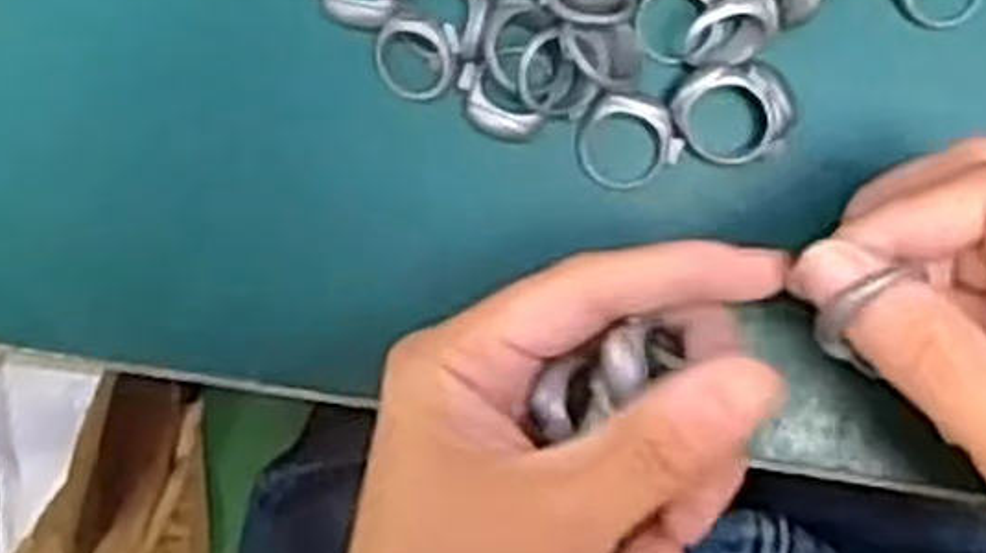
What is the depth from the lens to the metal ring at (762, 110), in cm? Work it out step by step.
Edge pixels: (669, 111), (795, 112)
True span across the line of sight: about 3.0 cm
Span in the image = sqrt((795 - 669)^2 + (112 - 111)^2) = 126 px
Focal length: about 1440 px
Distance = focal length * true span / span in the image = 1440 * 3.0 / 126 = 34.3 cm
